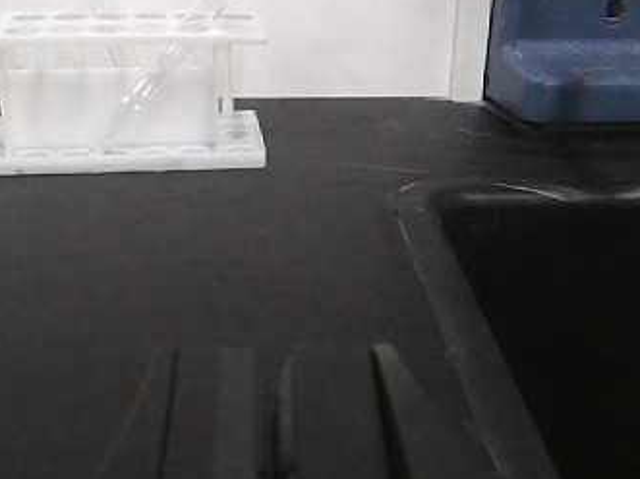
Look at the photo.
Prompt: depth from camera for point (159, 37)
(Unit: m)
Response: ~0.614 m.

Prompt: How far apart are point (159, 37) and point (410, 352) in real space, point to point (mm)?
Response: ~279 mm.

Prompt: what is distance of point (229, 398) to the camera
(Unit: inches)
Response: ~4.1 in.

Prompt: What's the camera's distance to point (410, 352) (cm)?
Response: ~46.9 cm.

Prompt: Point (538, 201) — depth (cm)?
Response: ~63.8 cm.

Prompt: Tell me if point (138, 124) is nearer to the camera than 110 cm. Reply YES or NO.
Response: YES.

